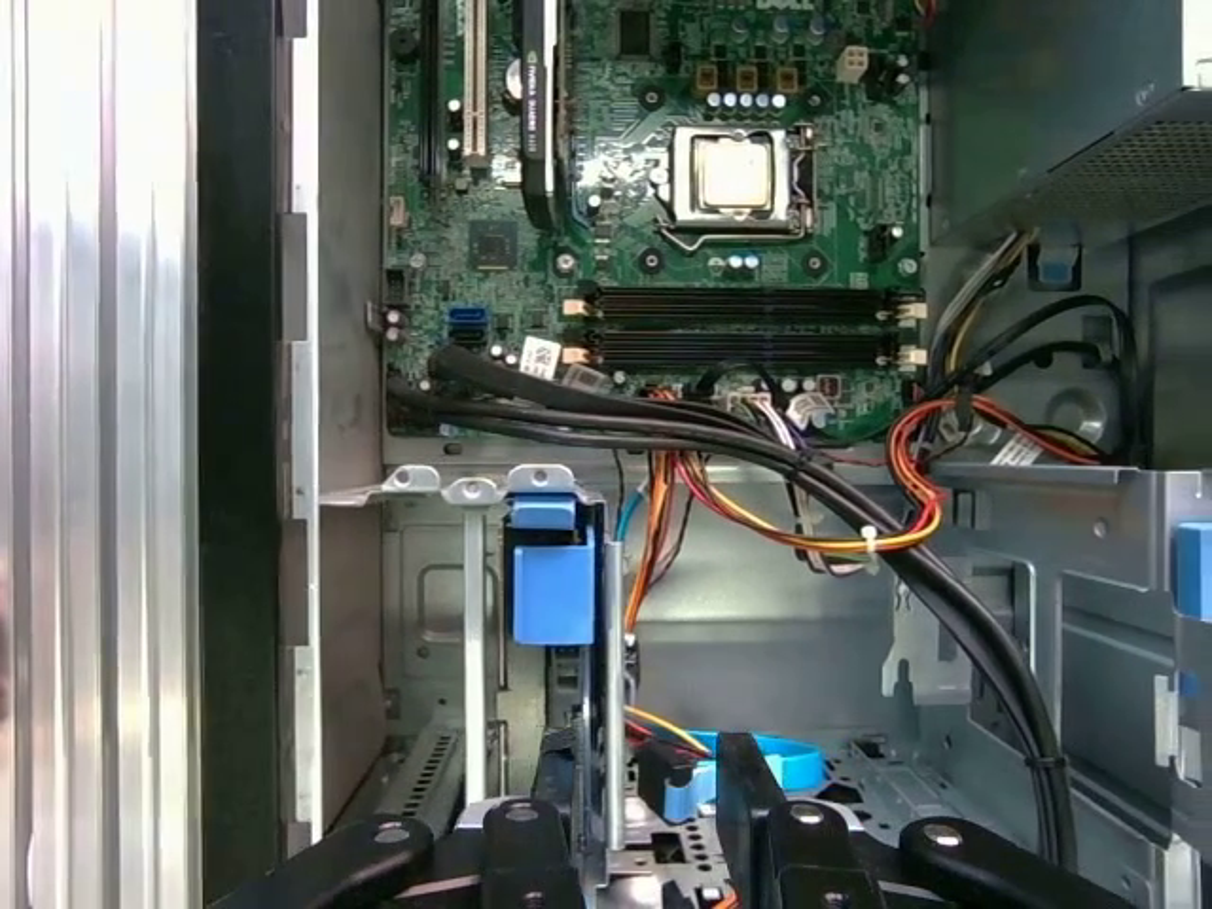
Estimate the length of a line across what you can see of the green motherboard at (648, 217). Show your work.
Actual size ≈ 24.4 cm
Edges: (385, 217), (917, 217)
Size in pixels = 917 − 385 = 532 px
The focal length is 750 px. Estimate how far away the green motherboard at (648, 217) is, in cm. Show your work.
Distance = focal length × actual size ÷ size in pixels = 750 × 24.4 ÷ 532 = 34.4 cm
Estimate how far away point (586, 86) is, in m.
0.340
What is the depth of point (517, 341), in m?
0.339
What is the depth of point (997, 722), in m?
0.342
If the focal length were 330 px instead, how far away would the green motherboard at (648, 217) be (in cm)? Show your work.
Distance = focal length × actual size ÷ size in pixels = 330 × 24.4 ÷ 532 = 15.1 cm
